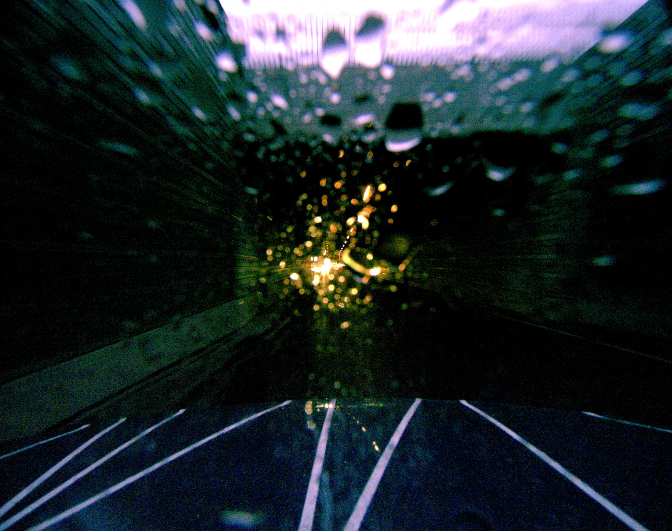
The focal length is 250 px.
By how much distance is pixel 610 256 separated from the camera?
5503mm

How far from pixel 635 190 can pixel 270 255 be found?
33.7 feet

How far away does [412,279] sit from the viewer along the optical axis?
62.4 ft

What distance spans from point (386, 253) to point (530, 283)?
21393 mm

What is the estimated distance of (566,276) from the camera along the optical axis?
20.1 feet

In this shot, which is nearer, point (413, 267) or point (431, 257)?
point (431, 257)

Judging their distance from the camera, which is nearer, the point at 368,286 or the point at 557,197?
the point at 557,197

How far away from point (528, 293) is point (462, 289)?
3.90 meters

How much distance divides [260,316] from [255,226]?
313 centimetres

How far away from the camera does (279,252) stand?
12.2m

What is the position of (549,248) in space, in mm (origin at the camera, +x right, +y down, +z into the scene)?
(5576, -435, 6663)

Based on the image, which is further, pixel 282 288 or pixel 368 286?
pixel 368 286

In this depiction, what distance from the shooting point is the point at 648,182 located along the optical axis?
4.86 metres

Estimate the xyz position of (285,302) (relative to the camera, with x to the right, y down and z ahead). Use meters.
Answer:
(-2.47, 1.79, 12.21)

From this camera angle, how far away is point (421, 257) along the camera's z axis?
17038mm

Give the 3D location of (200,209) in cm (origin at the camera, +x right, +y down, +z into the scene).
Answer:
(-248, -101, 458)

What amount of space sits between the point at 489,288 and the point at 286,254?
9763 millimetres

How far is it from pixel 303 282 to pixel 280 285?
868 cm

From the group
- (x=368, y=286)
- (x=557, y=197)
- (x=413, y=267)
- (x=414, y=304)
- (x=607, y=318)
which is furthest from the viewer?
(x=368, y=286)

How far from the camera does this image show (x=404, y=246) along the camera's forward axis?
21097mm

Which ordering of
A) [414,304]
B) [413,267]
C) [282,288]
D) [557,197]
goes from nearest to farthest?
[557,197]
[414,304]
[282,288]
[413,267]

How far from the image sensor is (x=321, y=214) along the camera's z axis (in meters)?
16.0

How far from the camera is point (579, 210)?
19.2ft
